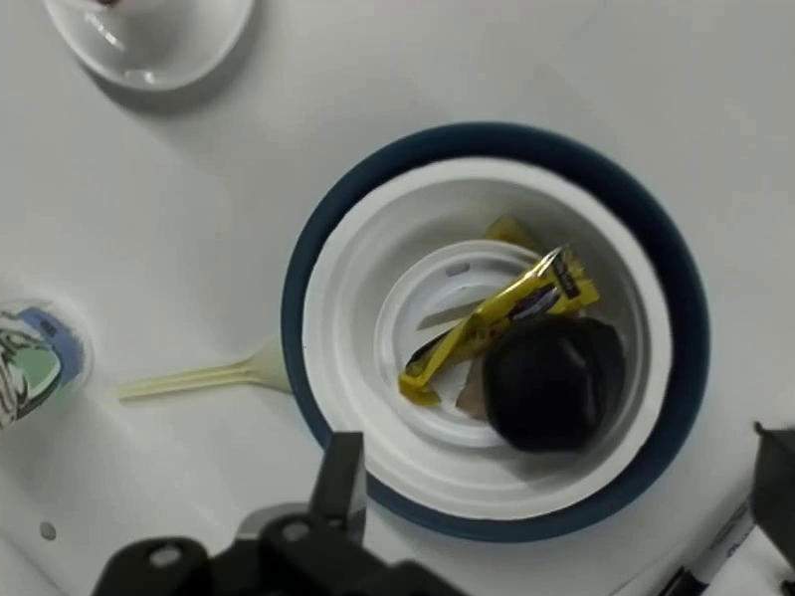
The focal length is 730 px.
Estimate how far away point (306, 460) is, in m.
0.414
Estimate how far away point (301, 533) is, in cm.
11.4
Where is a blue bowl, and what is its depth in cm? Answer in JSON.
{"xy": [529, 145], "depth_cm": 27.2}
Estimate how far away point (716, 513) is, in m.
0.355
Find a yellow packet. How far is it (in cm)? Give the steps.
Position in the image: (552, 290)
Edges: (399, 387), (583, 270)
Size in pixels = √((583 - 399)² + (387 - 270)²) = 218 px
Actual size ≈ 9.6 cm
Depth = focal length × actual size / size in pixels = 730 × 9.6 / 218 = 32.1 cm
